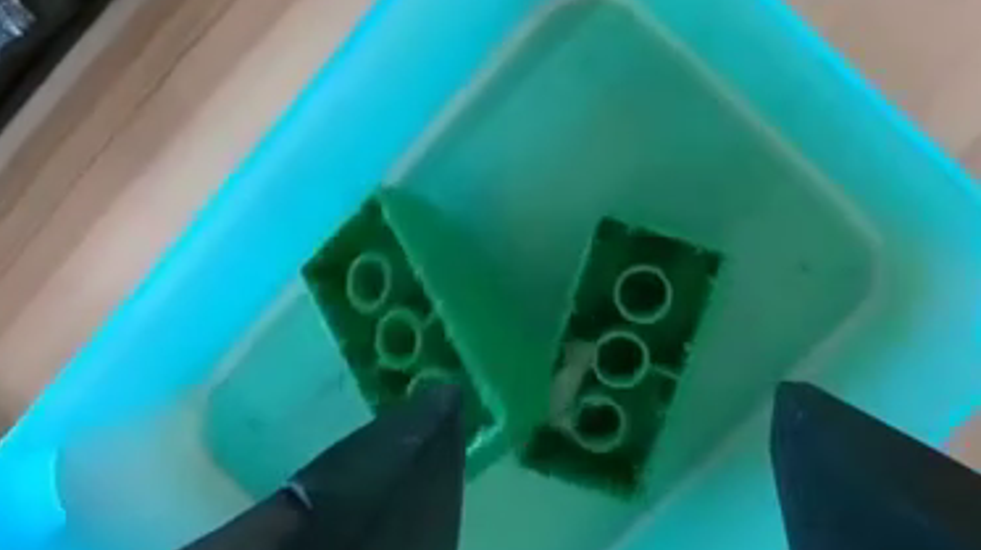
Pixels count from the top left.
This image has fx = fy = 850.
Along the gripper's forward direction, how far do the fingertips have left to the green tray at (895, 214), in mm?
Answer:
101
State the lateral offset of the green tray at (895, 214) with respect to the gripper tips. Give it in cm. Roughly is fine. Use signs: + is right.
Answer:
7
